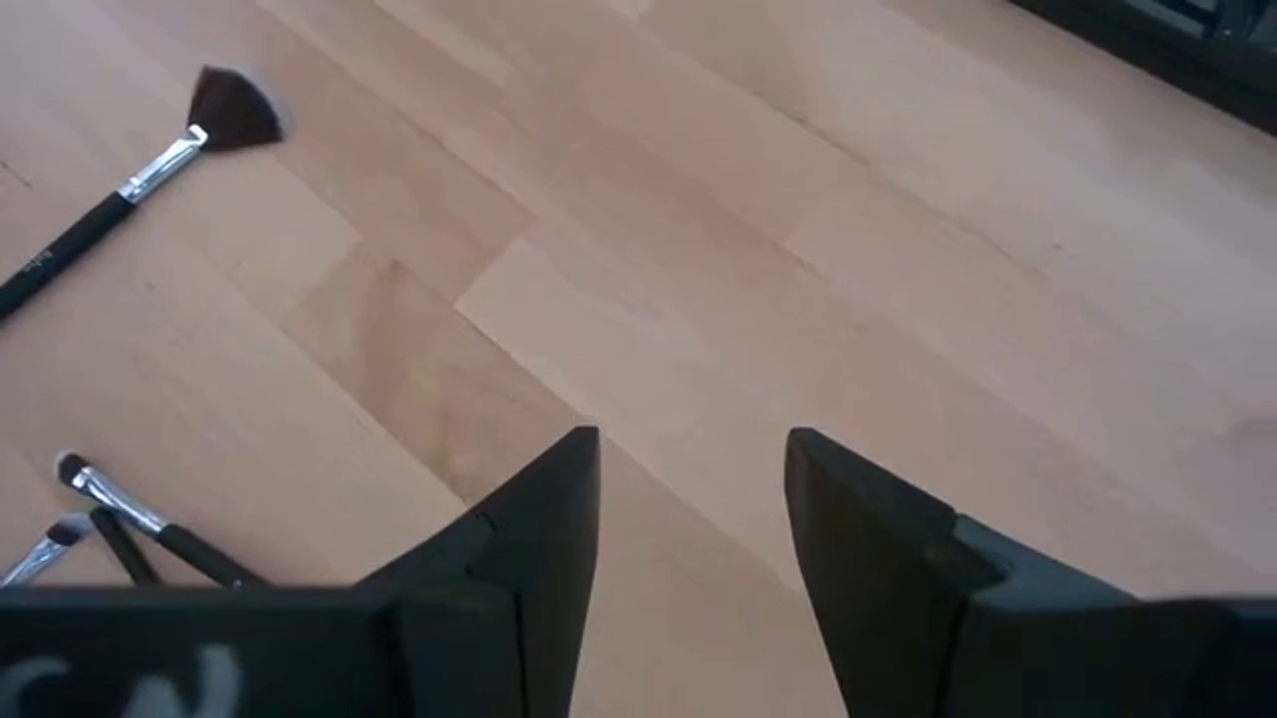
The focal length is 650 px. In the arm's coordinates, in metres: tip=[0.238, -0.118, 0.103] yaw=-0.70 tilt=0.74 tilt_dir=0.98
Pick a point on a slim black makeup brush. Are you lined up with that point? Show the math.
Slim black makeup brush: pixel (82, 477)
Where the gripper would land, going straight down: (699, 544)
Offset right in the image ≈ -0.216 m
Offset up in the image ≈ 0.022 m
Image right, in the arm's axes = (cos(yaw), sin(yaw)) = (cos(-0.70), sin(-0.70)) = (0.765, -0.644)
Image up, in the arm's axes = (-sin(yaw), cos(yaw)) = (0.644, 0.765)
Move = offset right × image right + offset up × image up = -0.216 × (0.765, -0.644) + 0.022 × (0.644, 0.765) = (-0.151, 0.156) m
New position = tip + move = (0.238, -0.118) + (-0.151, 0.156) = (0.087, 0.038) m
Length of the move = √((-0.151)² + 0.156²) = 0.217 m
Lined up (within 0.02 m)? 0.217 ≥ 0.02, so no
